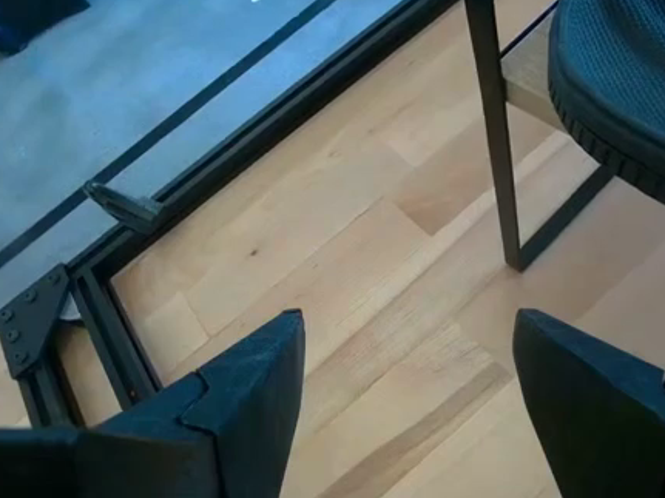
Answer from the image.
(1) Any idea how far the spot at (31,184) is from the spot at (650,91)? (Unit: cm)
Solution: 210.5 cm
(2) Distance from camera: which is greater, the spot at (175,77) or the spot at (147,410)?
Solution: the spot at (175,77)
(3) Which is closest to the camera between the spot at (31,184) and the spot at (94,406)?
Solution: the spot at (94,406)
(4) For this image, determine the depth of the spot at (312,290). (Unit: cm)
Solution: 31.7 cm
